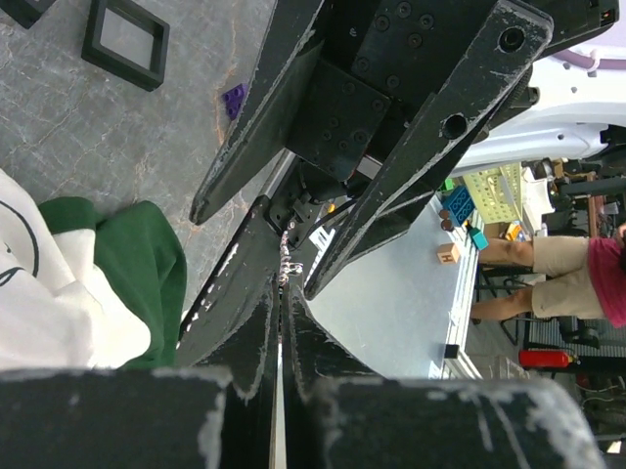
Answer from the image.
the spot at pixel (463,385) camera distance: 3 cm
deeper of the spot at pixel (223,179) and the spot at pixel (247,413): the spot at pixel (223,179)
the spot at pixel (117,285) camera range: 27 cm
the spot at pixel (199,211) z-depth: 16 cm
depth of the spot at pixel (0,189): 24 cm
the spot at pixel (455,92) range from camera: 15 cm
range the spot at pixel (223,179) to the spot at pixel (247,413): 12 cm
